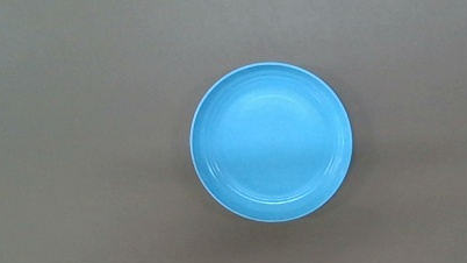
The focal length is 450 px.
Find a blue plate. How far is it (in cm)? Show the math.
Position in the image: (270, 126)
Edges: (191, 142), (351, 142)
Apparent span = 351 - 191 = 160 px
True span: about 19.5 cm
Depth = focal length * true span / apparent span = 450 * 19.5 / 160 = 54.8 cm
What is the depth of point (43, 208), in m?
0.593
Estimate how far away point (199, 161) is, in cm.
55.6
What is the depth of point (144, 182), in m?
0.583
